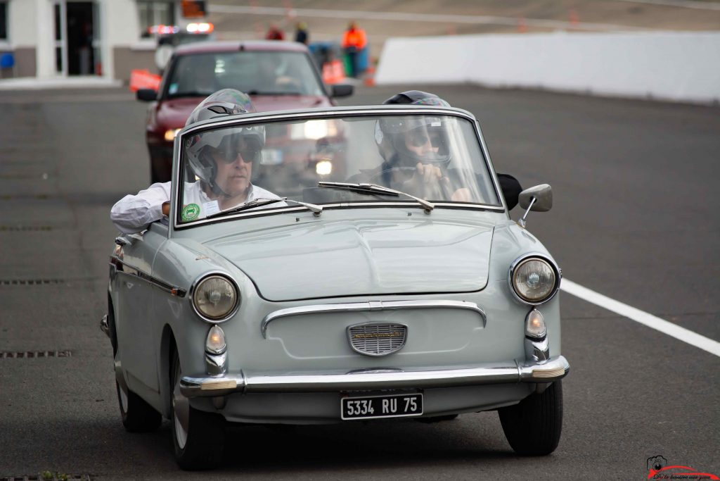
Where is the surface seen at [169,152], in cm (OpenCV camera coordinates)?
(-213, -98, 3044)

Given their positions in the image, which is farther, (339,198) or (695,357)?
(695,357)

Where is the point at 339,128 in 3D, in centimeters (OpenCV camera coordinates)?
(-10, -53, 1286)

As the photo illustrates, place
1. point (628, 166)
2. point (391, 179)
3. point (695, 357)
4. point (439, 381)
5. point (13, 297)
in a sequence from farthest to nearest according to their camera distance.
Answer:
1. point (628, 166)
2. point (13, 297)
3. point (695, 357)
4. point (391, 179)
5. point (439, 381)

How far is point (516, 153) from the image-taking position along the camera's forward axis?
42.8 m

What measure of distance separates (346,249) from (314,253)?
5.5 inches

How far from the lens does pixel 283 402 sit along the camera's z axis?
10.8 m

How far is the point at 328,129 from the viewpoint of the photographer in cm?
1288

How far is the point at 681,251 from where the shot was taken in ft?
82.4

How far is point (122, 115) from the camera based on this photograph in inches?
2379

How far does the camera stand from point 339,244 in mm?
11430

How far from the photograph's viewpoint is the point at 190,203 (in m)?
12.5

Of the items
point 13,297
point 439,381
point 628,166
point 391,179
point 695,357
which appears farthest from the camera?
point 628,166

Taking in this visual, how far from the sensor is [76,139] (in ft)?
163

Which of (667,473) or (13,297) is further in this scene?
(13,297)

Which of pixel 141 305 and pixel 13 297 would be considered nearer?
pixel 141 305

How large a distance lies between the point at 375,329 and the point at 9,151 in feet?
118

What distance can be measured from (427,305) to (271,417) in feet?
2.50

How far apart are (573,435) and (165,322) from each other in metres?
2.21

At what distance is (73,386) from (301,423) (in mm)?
4608

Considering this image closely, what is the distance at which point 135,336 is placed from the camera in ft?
41.7

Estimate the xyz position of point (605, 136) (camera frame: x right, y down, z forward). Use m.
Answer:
(4.19, -1.78, 46.73)

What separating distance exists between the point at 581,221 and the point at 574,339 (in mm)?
11356
